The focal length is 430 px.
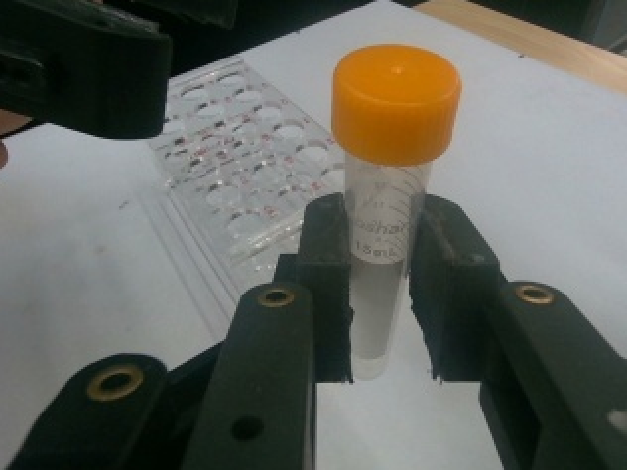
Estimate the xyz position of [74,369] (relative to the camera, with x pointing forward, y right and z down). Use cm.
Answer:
(22.9, -12.1, 6.9)

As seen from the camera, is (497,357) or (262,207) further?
(262,207)

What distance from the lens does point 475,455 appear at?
0.17 m

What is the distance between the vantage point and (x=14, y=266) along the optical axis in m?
0.28

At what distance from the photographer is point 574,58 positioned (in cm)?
41.2

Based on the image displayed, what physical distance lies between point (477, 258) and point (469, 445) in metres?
0.14

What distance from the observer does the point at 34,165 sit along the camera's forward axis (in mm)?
353

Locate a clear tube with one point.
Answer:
(379, 244)

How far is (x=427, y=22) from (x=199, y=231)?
34.1cm

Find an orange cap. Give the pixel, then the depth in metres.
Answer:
[395, 104], 0.056 metres

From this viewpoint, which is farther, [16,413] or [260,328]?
[16,413]

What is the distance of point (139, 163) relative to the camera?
340 mm

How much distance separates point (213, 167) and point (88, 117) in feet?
0.42

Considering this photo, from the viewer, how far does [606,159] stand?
282 millimetres

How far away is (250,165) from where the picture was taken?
21.2 cm

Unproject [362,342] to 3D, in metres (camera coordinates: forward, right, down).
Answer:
(0.111, 0.013, 0.028)

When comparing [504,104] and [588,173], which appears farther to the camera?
[504,104]

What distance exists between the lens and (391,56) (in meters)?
0.06

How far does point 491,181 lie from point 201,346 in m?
0.21
